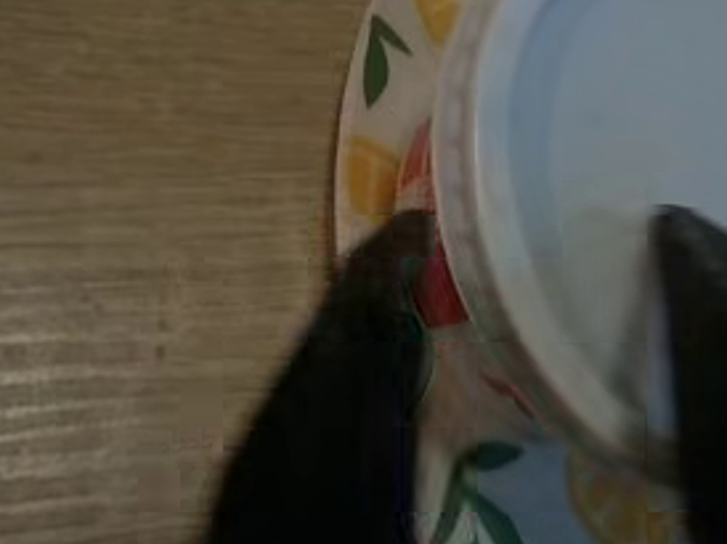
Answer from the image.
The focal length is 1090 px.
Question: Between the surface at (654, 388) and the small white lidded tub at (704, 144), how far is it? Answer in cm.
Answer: 2.8

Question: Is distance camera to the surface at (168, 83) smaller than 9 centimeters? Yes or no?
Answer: No.

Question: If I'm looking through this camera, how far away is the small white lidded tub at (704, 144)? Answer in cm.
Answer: 11.3

